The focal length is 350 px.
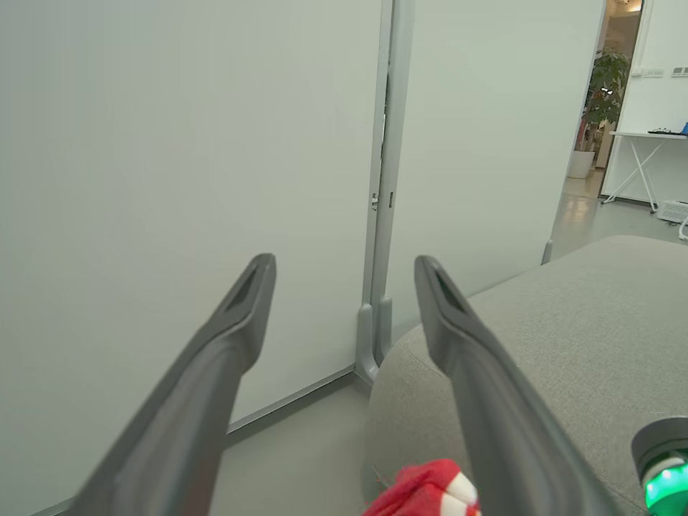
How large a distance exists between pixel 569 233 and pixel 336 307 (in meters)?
2.51

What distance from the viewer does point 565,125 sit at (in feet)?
3.88

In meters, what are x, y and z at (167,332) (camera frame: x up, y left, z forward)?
(-0.116, 0.277, 0.543)

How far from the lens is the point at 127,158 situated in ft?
1.41

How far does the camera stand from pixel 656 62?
9.787 feet

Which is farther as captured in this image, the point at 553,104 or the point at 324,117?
the point at 553,104

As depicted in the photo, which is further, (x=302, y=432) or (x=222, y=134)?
(x=302, y=432)

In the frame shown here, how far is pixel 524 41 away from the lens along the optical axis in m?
0.90

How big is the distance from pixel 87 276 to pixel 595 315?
0.75 m

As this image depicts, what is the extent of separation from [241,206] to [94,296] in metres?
0.24

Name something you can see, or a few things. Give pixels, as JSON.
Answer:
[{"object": "clothing", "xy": [431, 491]}]

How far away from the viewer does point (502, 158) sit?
3.297ft

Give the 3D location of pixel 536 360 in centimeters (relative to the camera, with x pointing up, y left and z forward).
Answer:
(-13.5, -25.3, 46.4)

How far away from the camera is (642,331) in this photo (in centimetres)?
51.7

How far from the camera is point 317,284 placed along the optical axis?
0.72m

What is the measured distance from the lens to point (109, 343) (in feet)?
1.61

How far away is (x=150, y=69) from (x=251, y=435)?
2.292 ft

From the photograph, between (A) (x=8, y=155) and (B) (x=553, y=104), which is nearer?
(A) (x=8, y=155)
